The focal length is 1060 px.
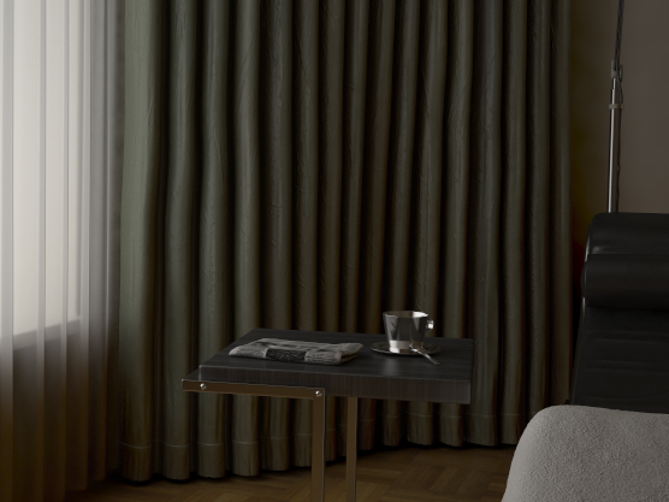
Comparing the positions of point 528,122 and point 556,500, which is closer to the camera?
point 556,500

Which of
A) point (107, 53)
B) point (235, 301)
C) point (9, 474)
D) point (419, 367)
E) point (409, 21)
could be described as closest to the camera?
point (419, 367)

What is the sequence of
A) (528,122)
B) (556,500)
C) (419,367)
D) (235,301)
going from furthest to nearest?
(528,122) → (235,301) → (419,367) → (556,500)

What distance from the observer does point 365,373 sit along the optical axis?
2013mm

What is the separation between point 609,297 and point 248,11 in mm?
1249

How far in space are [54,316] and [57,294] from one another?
56 mm

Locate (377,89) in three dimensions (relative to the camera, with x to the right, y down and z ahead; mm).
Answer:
(130, -496, 3272)

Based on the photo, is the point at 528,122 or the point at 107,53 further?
the point at 528,122

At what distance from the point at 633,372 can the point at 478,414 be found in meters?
1.05

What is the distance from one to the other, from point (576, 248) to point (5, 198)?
2136 mm

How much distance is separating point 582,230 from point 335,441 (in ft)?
3.97

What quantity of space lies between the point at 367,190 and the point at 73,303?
40.0 inches

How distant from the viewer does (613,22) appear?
3.71 metres

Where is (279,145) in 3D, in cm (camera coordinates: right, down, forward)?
(-16, -31, 305)

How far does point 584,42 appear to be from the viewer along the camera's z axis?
375 cm

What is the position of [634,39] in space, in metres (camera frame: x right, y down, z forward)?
(1.02, -0.73, 3.70)

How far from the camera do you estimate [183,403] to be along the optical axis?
118 inches

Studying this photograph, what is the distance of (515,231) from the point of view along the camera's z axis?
11.4 ft

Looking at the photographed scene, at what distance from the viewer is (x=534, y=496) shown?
1561 millimetres

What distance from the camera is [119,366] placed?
2985 mm

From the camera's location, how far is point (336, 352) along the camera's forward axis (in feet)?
6.84

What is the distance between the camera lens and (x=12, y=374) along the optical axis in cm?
244

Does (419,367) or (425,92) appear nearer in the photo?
(419,367)
